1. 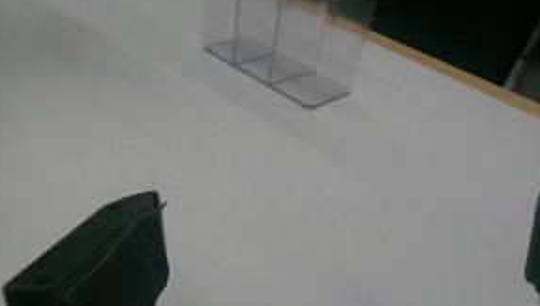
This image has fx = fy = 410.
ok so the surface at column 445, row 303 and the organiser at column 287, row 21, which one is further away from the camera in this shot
organiser at column 287, row 21
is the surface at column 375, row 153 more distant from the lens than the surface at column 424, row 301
Yes
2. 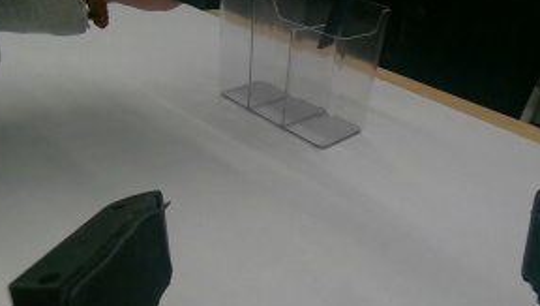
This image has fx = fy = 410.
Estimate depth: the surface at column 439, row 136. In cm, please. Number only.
36.0
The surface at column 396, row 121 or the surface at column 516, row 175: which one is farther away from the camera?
surface at column 396, row 121
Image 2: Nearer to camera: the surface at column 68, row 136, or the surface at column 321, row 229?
surface at column 321, row 229
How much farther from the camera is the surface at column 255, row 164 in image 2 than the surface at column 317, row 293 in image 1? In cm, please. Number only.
11.5
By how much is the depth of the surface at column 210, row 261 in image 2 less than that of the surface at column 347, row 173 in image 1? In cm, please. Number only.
4.4
